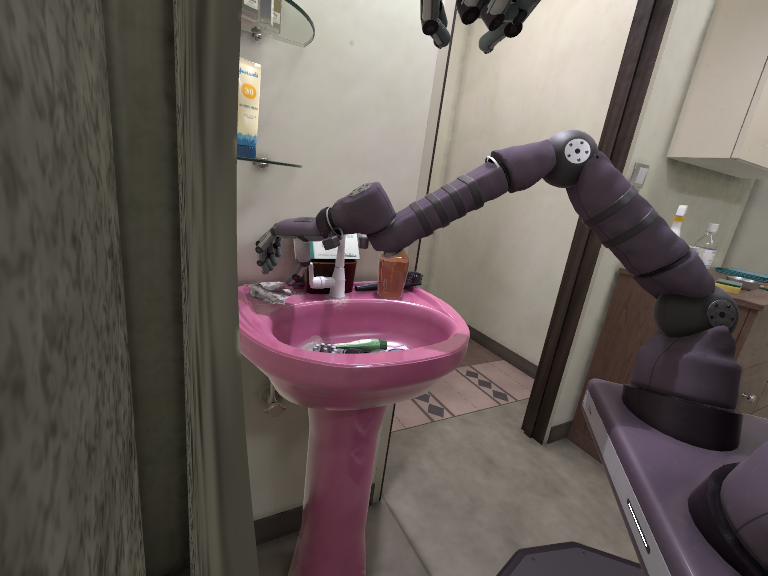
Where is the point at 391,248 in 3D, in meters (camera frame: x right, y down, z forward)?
(0.014, -0.073, 0.687)

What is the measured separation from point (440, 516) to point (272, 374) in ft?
3.219

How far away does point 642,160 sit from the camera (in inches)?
54.44

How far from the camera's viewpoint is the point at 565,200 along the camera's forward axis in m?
2.073

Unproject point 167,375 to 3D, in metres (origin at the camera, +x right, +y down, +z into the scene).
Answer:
(-0.479, 0.194, 0.820)

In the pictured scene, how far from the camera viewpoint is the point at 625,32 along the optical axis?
1.775 meters

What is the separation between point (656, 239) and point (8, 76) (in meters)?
0.799

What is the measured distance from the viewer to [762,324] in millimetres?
1219

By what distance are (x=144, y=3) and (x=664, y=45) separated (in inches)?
59.81

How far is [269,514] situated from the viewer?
1.074 m

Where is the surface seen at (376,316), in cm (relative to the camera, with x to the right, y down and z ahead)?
(-1.8, 6.8, 88.9)

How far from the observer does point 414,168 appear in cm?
94.8

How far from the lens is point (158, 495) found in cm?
89.7

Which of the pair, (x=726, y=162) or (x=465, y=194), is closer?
(x=465, y=194)

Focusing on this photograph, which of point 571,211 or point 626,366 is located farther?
point 571,211

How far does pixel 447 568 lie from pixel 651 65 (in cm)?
173.9

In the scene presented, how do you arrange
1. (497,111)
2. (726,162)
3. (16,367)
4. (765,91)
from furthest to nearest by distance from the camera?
1. (497,111)
2. (726,162)
3. (765,91)
4. (16,367)

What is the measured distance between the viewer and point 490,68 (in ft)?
8.324

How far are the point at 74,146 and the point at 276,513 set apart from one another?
3.486ft

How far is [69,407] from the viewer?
0.359 metres

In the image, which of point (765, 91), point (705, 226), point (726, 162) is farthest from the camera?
point (705, 226)

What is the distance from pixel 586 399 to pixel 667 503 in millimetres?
299
